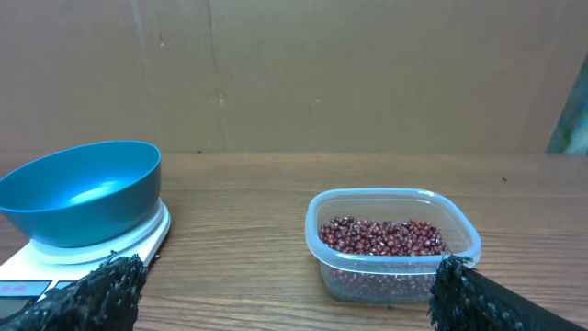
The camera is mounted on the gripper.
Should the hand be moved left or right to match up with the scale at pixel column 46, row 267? left
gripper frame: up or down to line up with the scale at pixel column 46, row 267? down
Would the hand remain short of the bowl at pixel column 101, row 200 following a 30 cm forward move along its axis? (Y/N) N
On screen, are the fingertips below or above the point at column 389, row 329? above
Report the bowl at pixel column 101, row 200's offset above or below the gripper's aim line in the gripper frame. down by 8.3 cm
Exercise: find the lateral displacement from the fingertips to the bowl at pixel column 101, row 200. left by 18.8 cm
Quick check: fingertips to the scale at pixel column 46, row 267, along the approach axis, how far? 16.8 cm
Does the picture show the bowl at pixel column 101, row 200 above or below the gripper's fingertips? above
